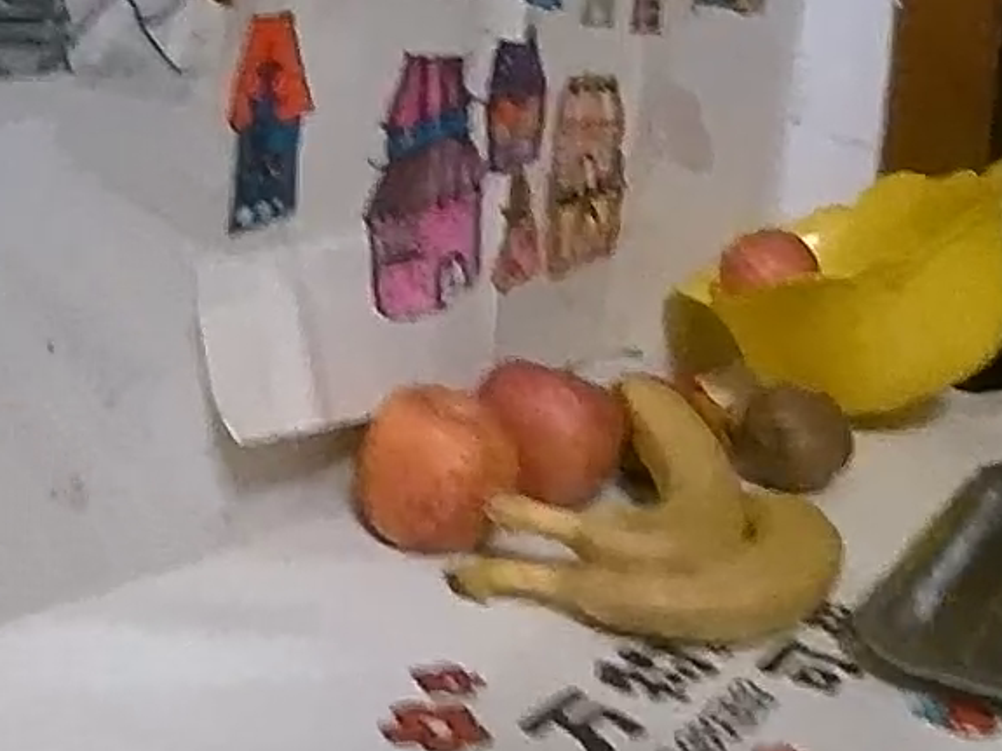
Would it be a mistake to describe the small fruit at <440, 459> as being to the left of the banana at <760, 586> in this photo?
No.

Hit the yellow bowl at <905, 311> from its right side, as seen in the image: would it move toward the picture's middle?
Yes.

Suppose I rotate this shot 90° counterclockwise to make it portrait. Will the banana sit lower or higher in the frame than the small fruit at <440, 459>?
Higher.

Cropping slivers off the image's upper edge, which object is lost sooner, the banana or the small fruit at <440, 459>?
The small fruit.

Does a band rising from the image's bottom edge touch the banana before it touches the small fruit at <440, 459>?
Yes.

